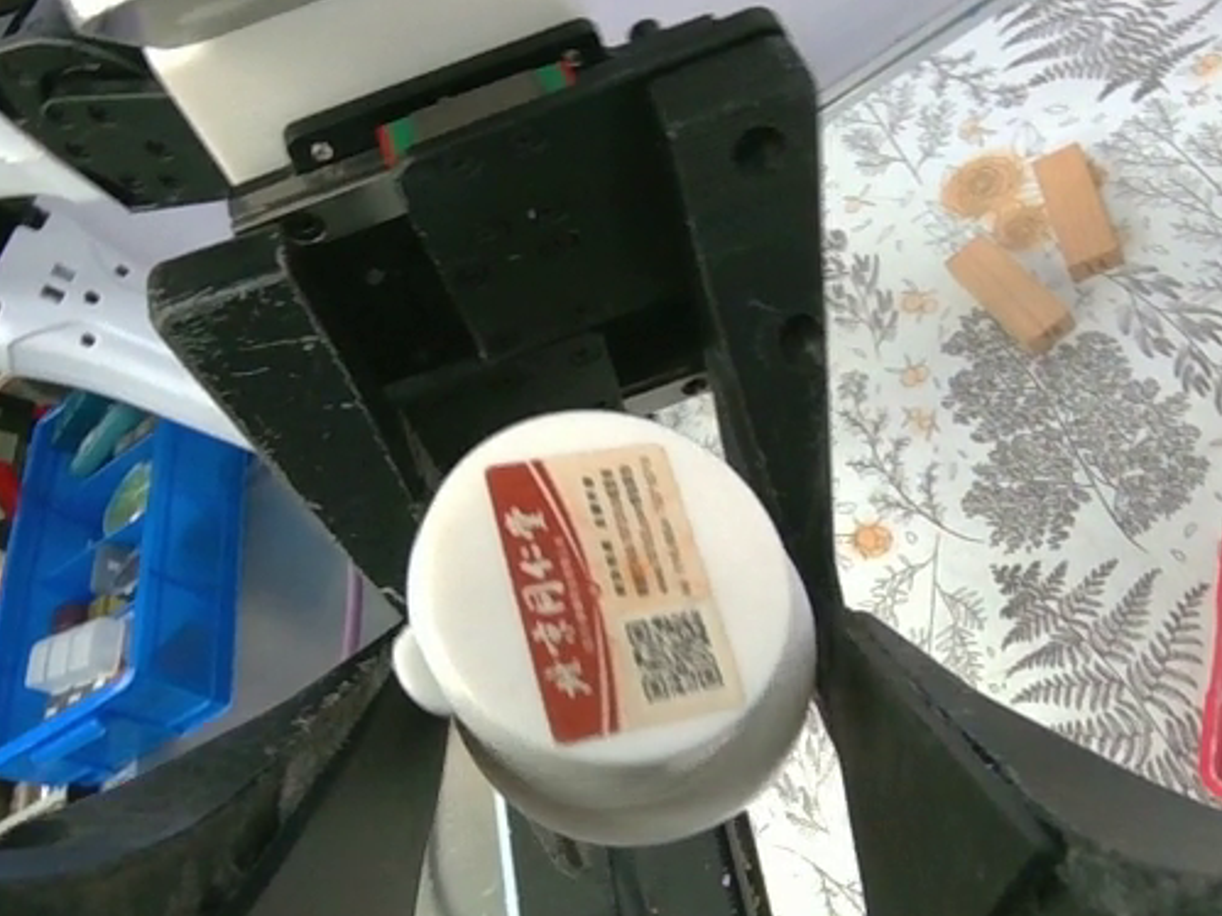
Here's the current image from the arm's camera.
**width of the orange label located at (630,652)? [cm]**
1.9 cm

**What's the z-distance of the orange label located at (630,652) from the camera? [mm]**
109 mm

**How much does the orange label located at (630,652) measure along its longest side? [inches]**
1.2 in

